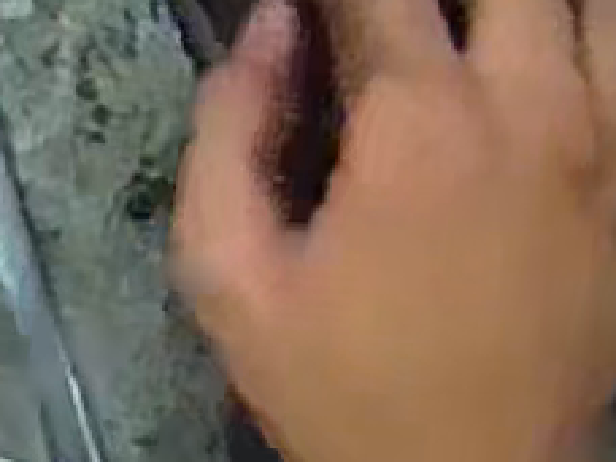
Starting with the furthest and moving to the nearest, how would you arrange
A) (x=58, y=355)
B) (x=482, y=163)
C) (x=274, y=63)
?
(x=58, y=355) > (x=274, y=63) > (x=482, y=163)

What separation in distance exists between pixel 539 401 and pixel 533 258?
0.03 metres

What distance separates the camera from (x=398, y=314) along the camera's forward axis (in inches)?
12.11

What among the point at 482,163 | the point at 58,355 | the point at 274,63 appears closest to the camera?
the point at 482,163

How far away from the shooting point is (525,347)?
0.31 meters

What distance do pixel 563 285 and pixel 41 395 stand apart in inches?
10.73

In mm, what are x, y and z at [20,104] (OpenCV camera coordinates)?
(-97, -43, 530)

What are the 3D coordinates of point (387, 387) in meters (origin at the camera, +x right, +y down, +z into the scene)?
(0.015, 0.030, 0.312)

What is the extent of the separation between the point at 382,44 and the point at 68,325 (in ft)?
0.89

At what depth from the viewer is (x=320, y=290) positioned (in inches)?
12.28

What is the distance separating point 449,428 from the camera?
0.31m

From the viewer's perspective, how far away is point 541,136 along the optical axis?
0.30 m

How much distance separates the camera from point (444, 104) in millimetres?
299

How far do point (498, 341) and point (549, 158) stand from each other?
36mm

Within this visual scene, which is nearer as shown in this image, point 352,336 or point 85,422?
point 352,336

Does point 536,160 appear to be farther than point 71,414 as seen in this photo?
No

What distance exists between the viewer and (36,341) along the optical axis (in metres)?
0.54

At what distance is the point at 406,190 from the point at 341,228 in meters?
0.01

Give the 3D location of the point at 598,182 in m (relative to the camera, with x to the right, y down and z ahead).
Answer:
(0.056, -0.010, 0.316)

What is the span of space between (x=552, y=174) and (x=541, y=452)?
0.06 m

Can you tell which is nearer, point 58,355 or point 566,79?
point 566,79

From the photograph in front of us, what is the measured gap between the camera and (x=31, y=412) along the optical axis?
54.4cm

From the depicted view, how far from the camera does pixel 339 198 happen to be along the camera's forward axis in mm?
308
